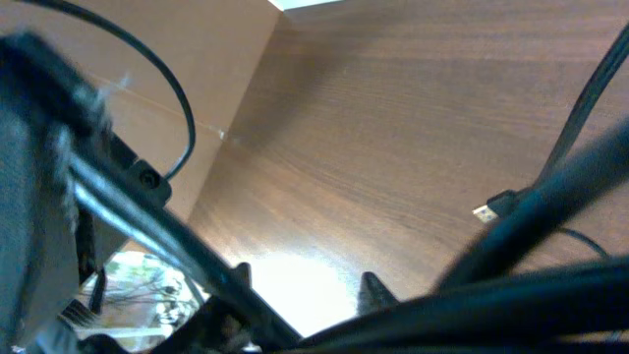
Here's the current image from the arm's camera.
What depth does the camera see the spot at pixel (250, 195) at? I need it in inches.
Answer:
Roughly 30.9 in from the viewpoint.
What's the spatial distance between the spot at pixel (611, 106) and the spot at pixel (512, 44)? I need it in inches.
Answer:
Approximately 6.0 in.
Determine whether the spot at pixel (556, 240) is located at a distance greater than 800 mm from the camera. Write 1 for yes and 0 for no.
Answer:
0
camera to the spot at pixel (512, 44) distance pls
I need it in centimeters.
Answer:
About 44.8 cm from the camera.
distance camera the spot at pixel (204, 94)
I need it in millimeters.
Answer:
Close to 901 mm.
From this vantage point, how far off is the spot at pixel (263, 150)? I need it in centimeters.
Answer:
Roughly 80.3 cm from the viewpoint.
